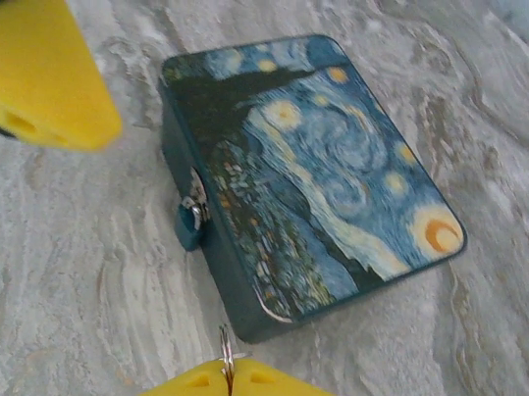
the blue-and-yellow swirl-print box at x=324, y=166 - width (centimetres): 14
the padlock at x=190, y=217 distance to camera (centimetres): 24
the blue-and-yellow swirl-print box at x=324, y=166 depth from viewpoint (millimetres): 215
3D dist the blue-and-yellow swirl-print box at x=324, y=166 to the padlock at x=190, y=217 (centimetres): 8
